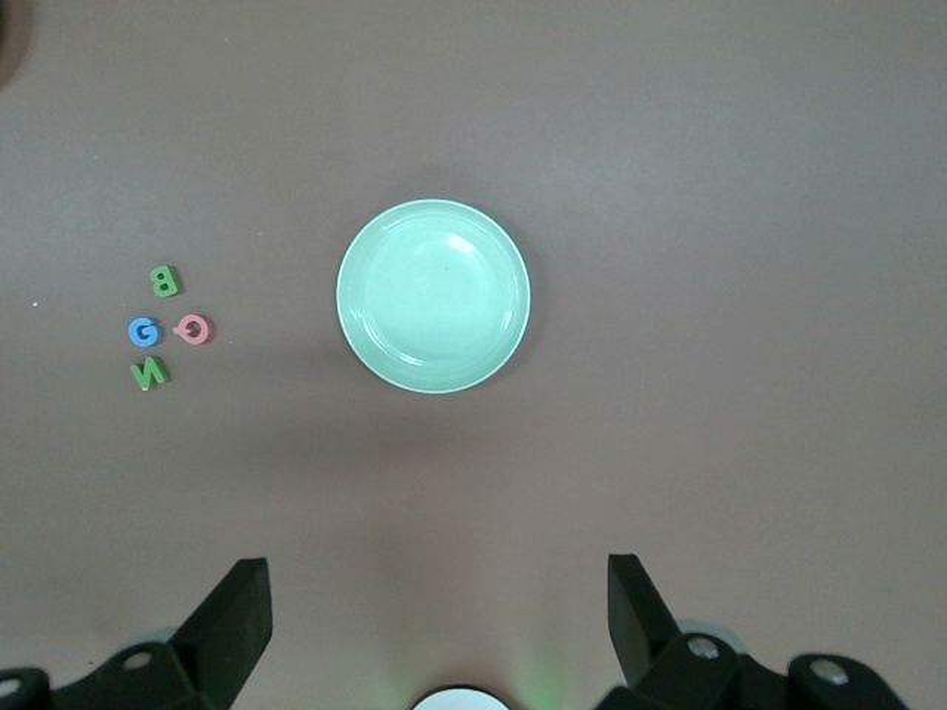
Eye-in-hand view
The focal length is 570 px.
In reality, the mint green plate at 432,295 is 19.6 cm wide.
